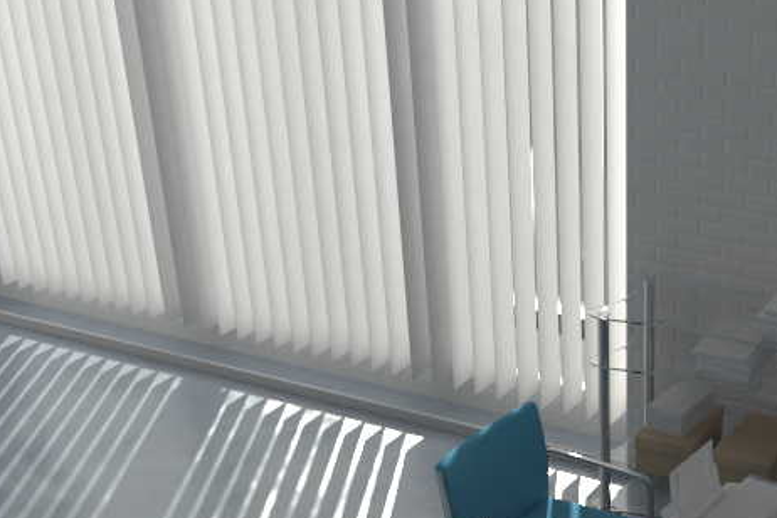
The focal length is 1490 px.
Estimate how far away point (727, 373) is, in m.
4.981
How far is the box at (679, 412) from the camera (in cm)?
514.7
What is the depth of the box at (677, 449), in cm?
520.1
